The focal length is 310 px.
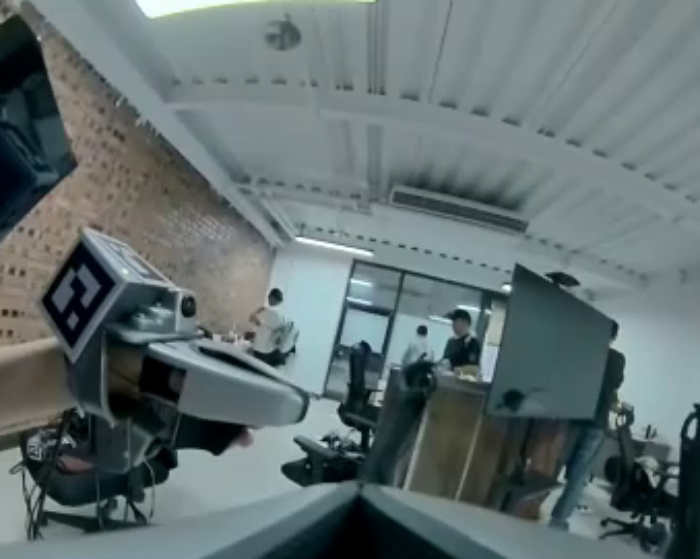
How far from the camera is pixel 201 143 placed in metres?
2.985

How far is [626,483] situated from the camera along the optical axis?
1731mm

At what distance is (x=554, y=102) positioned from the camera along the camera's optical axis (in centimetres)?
174.4

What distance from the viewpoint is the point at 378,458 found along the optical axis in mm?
1303

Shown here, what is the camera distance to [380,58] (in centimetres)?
187.1

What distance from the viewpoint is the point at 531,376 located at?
54.28 inches

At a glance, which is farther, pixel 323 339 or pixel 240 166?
pixel 323 339

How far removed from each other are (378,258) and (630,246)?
3.414m

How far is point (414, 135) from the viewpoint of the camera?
256.2 centimetres

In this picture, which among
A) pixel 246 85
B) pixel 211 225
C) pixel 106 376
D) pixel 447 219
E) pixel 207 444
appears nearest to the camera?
pixel 106 376

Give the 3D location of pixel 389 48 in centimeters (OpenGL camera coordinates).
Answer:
(23.7, 147.8, -177.4)

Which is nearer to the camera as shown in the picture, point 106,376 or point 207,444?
point 106,376

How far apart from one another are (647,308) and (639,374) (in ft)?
3.150

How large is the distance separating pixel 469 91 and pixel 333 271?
3.288m

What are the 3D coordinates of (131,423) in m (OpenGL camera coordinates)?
(-0.140, -0.087, -0.160)

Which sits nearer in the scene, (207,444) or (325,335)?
(207,444)

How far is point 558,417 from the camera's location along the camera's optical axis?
150.3 centimetres

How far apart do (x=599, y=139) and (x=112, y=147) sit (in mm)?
3559

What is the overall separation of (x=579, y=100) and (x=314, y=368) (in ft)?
14.772

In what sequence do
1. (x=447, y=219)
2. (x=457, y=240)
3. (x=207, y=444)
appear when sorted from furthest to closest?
(x=457, y=240) > (x=447, y=219) > (x=207, y=444)

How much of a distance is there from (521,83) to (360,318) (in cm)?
359.7

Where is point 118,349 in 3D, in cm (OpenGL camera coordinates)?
(-13.8, -3.8, -15.8)

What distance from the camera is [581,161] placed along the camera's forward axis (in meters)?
2.036
